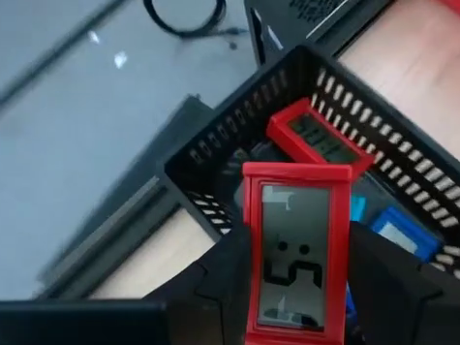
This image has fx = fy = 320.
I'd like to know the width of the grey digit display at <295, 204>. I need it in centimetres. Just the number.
2.0
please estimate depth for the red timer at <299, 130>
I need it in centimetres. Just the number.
19.2
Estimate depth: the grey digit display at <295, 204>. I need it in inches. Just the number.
3.8
